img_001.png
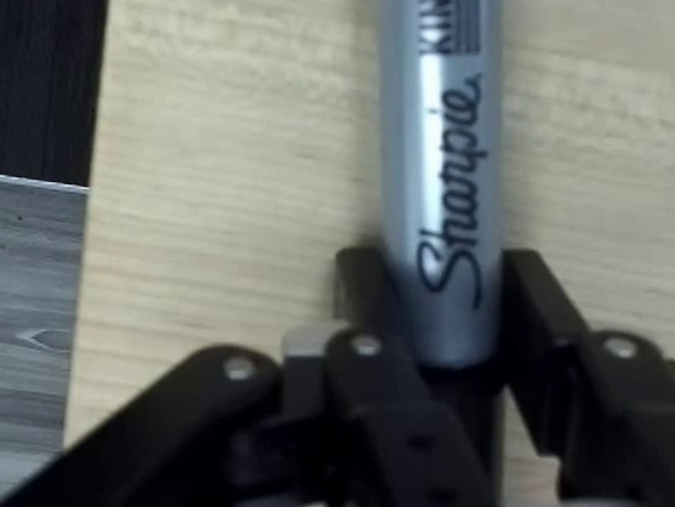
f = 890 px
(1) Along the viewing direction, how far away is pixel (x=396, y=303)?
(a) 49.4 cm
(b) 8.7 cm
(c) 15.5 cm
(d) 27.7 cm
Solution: c
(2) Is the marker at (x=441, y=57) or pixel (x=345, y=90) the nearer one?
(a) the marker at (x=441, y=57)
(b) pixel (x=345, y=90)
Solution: a
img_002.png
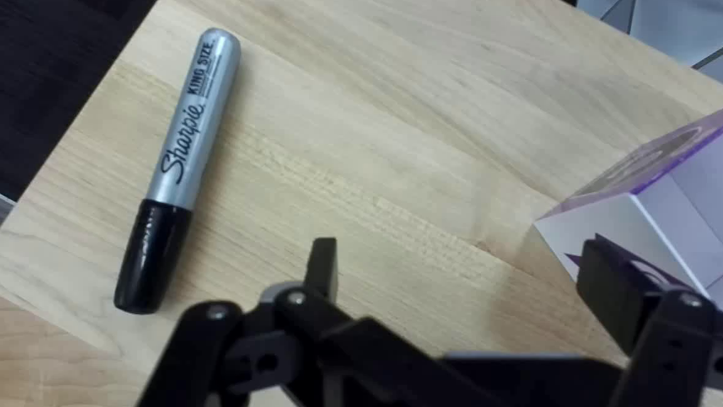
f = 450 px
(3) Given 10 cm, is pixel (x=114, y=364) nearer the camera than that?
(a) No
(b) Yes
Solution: a
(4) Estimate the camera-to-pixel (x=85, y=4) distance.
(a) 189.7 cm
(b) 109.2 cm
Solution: b
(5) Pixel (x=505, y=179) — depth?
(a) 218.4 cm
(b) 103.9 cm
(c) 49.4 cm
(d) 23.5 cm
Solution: d
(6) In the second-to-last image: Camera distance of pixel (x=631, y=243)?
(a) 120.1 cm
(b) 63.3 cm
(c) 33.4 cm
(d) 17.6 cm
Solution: d
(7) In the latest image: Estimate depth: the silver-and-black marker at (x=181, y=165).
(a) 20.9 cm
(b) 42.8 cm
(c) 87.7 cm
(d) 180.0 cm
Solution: a
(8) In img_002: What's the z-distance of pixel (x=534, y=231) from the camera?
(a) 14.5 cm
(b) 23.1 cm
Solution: b
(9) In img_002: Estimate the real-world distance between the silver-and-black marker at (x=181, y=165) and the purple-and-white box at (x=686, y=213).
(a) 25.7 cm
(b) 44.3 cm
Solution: a
